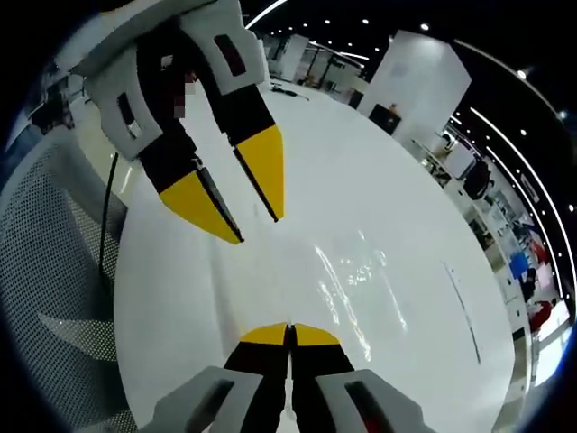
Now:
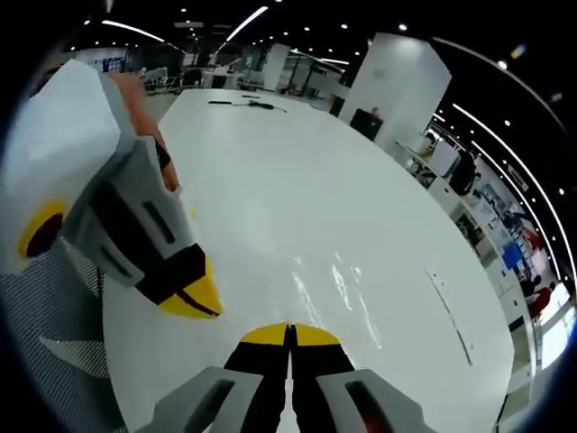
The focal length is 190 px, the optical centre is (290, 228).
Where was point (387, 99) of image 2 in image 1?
[406, 97]
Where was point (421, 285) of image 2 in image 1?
[439, 279]
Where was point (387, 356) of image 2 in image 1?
[408, 347]
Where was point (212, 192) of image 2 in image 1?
[239, 168]
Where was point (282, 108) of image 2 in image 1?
[305, 96]
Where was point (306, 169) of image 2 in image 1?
[331, 155]
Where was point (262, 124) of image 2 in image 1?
[286, 109]
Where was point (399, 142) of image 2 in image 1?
[416, 140]
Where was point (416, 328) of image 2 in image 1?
[433, 321]
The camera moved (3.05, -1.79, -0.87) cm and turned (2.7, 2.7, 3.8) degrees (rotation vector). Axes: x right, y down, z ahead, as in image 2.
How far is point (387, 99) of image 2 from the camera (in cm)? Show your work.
Match in image 1: (406, 97)
Lens distortion: too large to triangulate
Estimated depth ≈ 180.2 cm
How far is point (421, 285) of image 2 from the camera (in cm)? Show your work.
Match in image 1: (439, 279)
Lens distortion: too large to triangulate
Estimated depth ≈ 31.6 cm
